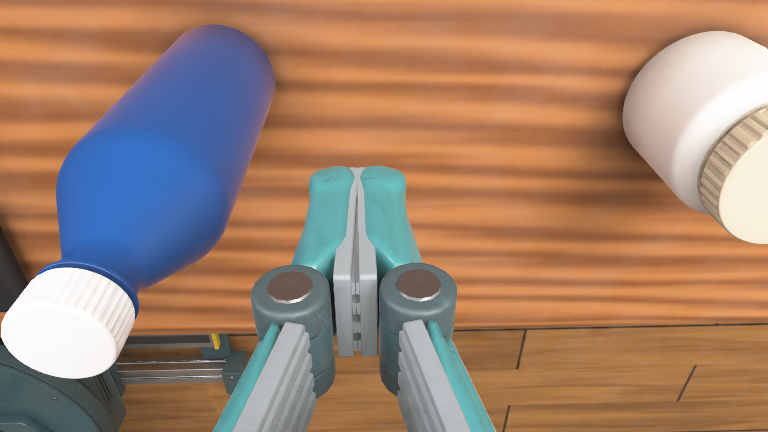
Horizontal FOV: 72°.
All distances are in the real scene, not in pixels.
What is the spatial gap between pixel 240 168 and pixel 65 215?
0.074 meters

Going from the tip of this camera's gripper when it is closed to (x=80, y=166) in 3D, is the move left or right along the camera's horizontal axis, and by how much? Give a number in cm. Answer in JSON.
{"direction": "left", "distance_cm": 10.2}

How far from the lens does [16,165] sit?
36.7cm

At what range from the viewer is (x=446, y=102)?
0.350 meters

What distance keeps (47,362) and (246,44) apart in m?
0.206

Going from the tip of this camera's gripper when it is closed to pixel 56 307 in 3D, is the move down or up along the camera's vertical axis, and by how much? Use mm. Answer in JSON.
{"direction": "down", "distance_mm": 21}

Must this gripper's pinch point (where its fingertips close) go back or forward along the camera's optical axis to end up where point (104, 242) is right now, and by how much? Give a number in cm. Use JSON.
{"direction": "forward", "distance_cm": 3.7}

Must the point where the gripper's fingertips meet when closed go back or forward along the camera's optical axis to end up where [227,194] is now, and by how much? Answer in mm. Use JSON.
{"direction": "forward", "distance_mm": 81}

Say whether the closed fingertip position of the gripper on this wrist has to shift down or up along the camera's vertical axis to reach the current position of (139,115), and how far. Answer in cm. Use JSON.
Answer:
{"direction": "up", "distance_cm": 4.4}

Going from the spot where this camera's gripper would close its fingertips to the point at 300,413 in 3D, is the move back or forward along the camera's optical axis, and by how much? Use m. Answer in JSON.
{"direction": "back", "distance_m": 0.040}

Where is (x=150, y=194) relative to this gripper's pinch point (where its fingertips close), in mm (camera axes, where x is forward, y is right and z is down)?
(51, -75, -12)

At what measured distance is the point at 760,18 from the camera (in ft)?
1.065

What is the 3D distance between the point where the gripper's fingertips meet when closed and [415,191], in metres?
0.255

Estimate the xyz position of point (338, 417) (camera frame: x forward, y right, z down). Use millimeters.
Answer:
(1280, -109, 484)

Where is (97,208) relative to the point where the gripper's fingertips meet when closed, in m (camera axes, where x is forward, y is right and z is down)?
(0.043, -0.090, -0.007)

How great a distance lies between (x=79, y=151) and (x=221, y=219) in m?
0.056

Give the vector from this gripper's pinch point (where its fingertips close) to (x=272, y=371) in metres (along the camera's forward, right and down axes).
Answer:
(-0.050, -0.011, 0.020)

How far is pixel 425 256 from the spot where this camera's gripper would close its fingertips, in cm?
29.1

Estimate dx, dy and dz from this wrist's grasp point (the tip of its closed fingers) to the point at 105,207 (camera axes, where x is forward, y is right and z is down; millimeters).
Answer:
(43, -87, -7)

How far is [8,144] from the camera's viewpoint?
35.7 cm
